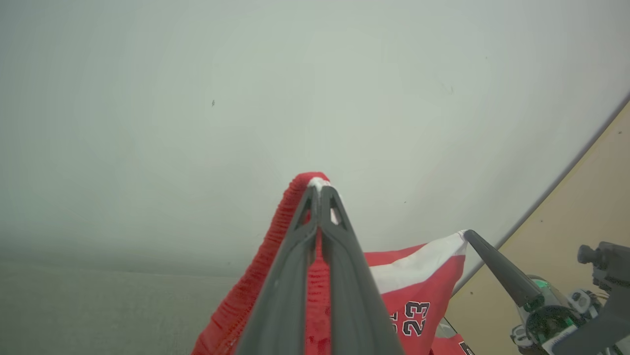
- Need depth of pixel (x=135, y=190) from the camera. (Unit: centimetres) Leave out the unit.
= 38.9
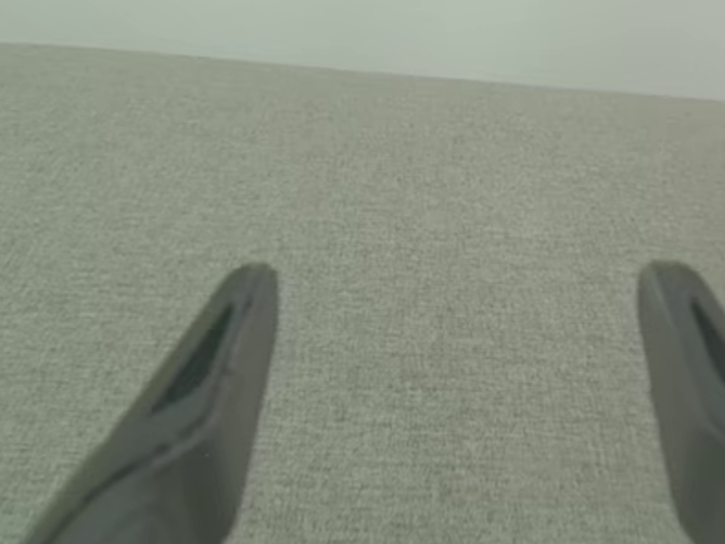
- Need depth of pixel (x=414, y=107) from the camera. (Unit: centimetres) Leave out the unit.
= 42.7
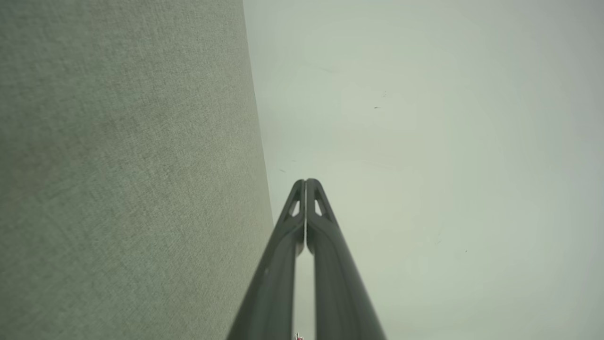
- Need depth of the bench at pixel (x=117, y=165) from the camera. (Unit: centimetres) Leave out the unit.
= 15.1
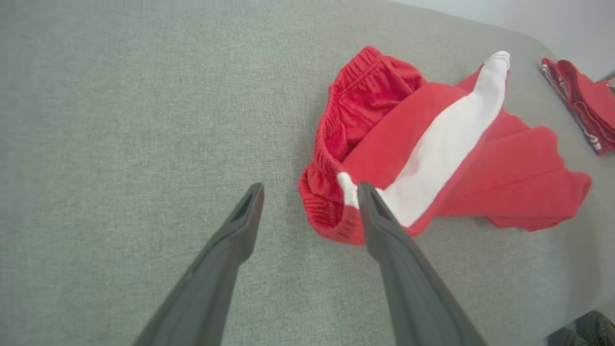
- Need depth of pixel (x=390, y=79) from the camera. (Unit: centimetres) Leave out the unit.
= 19.1
